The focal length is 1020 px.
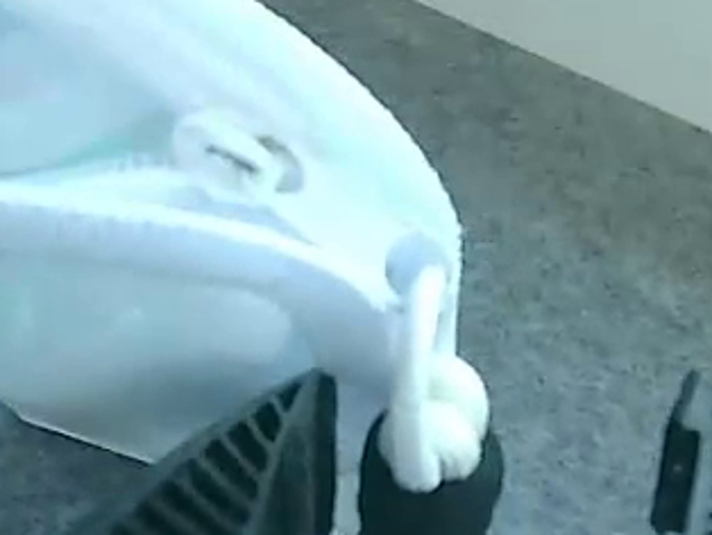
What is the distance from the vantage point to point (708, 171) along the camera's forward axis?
0.429 meters

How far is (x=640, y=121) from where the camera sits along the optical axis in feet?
1.483

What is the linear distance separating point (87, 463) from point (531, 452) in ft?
0.420

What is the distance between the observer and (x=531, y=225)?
389mm

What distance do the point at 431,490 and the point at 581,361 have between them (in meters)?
0.225

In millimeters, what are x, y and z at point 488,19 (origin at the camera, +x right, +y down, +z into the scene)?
(65, -122, 494)

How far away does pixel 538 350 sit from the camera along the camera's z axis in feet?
1.117

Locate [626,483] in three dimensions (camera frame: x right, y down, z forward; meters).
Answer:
(0.081, 0.064, 0.304)

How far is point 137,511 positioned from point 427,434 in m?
0.038

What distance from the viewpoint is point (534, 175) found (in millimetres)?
413

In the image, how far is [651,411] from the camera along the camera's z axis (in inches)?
12.84

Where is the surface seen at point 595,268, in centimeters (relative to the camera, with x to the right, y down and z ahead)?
(8.9, 0.0, 37.5)

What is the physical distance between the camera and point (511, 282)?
36.4 cm

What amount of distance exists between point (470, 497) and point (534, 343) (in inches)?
8.70

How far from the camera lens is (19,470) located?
0.939ft

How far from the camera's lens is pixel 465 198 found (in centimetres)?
39.6
